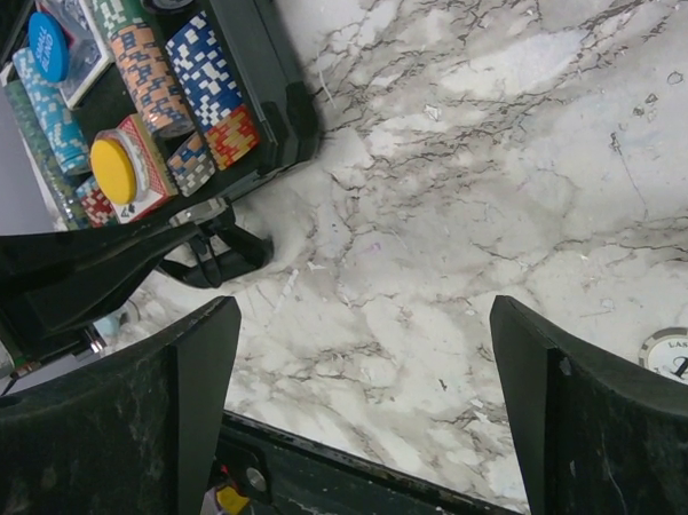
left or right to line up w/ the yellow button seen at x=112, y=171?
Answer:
left
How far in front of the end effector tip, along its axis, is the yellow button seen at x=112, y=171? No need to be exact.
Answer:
approx. 19 cm
